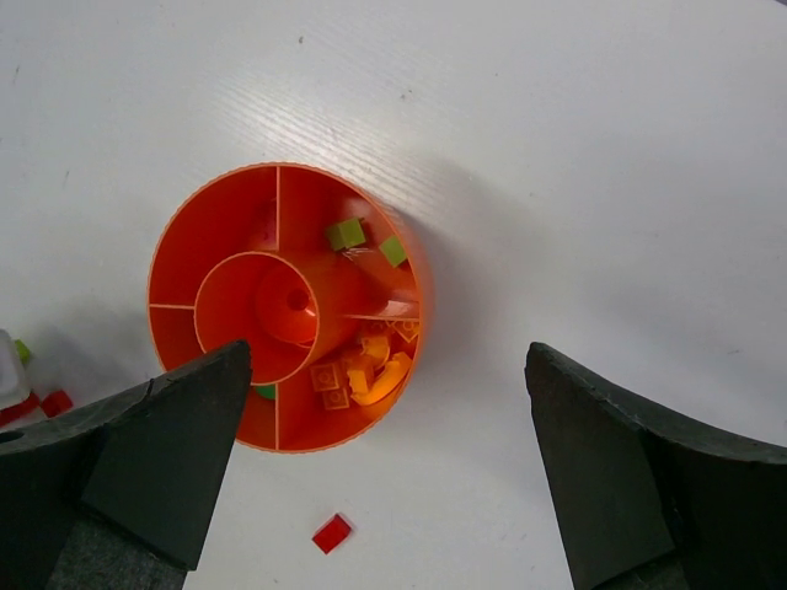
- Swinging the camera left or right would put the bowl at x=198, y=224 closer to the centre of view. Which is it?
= left
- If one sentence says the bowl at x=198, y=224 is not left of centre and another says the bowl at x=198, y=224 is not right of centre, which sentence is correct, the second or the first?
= the second
